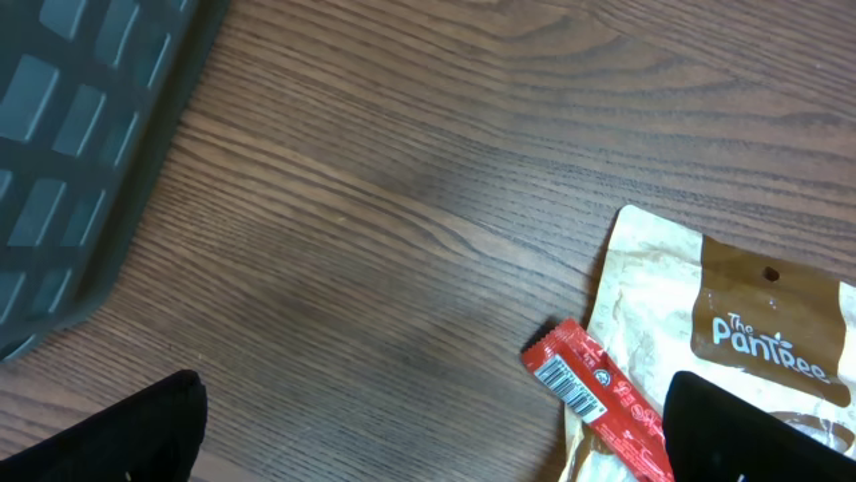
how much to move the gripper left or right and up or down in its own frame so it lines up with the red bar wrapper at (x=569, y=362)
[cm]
right by 6.7 cm and down by 7.0 cm

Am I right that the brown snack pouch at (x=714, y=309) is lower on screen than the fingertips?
no

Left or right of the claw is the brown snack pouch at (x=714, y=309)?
right

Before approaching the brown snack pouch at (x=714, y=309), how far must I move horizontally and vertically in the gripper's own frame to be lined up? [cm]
right by 13.6 cm and down by 4.7 cm

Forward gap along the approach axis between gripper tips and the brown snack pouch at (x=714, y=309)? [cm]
10.0 cm

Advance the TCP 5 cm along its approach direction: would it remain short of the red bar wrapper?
yes

